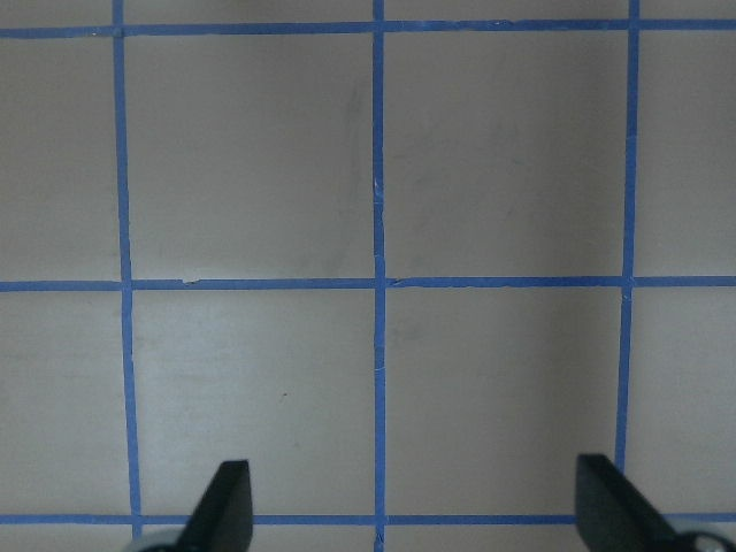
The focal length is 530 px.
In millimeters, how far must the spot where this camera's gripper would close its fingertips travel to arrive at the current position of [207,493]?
61

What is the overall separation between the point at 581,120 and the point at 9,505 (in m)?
0.678

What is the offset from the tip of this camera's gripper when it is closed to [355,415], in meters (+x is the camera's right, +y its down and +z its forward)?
(-0.026, 0.080, 0.365)

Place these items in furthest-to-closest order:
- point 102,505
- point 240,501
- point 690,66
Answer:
point 102,505
point 690,66
point 240,501

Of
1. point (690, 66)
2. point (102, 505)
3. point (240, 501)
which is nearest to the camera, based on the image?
point (240, 501)

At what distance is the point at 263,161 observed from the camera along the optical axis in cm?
50.5

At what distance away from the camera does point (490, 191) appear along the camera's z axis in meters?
0.506

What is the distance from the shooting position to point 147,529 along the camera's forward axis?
53.8 cm

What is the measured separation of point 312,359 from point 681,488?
15.24 inches

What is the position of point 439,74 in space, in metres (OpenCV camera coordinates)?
(0.064, -0.188, 0.497)

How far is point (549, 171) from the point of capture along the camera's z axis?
1.652 ft

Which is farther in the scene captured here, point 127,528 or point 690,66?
point 127,528

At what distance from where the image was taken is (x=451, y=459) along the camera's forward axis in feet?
1.731

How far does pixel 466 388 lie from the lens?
0.522m

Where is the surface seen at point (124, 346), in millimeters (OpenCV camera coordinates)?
(-240, 69, 522)

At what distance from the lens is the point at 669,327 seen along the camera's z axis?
20.25 inches

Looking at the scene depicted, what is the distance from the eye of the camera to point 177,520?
53.7cm

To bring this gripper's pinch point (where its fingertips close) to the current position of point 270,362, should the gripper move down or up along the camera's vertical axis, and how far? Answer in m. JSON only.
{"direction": "down", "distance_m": 0.027}

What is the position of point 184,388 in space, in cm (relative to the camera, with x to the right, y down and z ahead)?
(-18.2, 11.0, 52.5)

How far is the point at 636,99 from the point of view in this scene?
1.630 ft

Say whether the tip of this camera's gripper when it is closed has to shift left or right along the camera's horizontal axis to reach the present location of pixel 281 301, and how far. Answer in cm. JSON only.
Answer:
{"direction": "left", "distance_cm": 9.8}

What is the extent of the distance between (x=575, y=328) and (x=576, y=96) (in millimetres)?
219

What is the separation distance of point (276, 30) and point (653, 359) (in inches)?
18.71

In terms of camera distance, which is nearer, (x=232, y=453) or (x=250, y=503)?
(x=250, y=503)

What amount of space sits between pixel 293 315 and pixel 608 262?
1.003 feet

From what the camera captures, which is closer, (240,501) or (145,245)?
(240,501)

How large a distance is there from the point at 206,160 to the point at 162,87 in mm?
78
